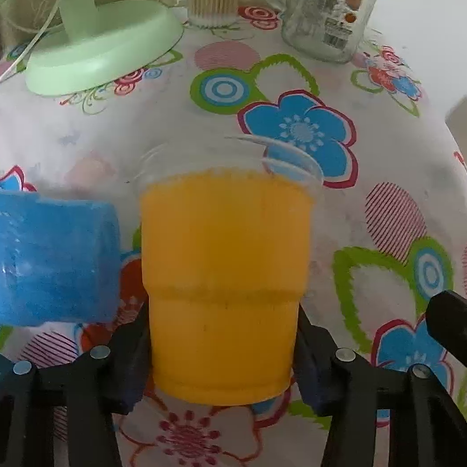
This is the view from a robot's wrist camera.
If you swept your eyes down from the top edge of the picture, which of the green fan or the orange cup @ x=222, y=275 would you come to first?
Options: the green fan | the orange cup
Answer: the green fan
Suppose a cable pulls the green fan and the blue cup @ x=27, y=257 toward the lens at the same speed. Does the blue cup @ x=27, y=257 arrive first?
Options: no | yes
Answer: yes
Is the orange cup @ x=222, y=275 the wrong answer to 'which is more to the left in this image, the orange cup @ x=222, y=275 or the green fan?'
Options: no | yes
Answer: yes
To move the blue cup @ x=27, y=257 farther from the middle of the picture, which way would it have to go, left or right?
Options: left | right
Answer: left
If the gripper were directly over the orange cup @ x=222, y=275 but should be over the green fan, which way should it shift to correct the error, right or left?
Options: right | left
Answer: left
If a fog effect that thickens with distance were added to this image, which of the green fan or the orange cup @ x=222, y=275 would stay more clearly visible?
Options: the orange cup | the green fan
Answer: the orange cup
